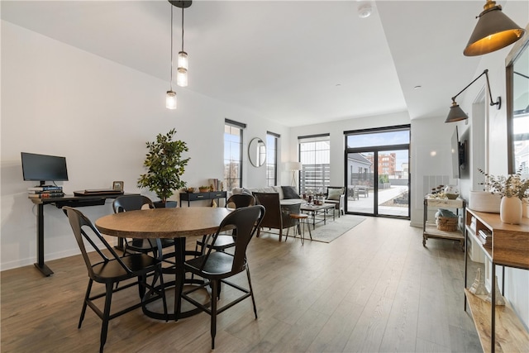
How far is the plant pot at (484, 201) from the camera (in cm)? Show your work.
Opposite edges: (468, 200), (500, 204)
True size ≈ 24.1 cm
Size in pixels = √((500 − 468)² + (204 − 200)²) = 32 px
Focal length ≈ 240 px
Distance = focal length × true size ÷ size in pixels = 240 × 24.1 ÷ 32 = 180.8 cm
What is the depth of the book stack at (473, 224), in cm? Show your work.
Opposite edges: (474, 217), (474, 233)
True size ≈ 12.9 cm
Size in pixels = 233 − 217 = 16 px
Distance = focal length × true size ÷ size in pixels = 240 × 12.9 ÷ 16 = 193.5 cm
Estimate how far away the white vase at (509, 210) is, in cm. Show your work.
Opposite edges: (511, 196), (511, 224)
True size ≈ 16.4 cm
Size in pixels = 224 − 196 = 28 px
Distance = focal length × true size ÷ size in pixels = 240 × 16.4 ÷ 28 = 140.6 cm
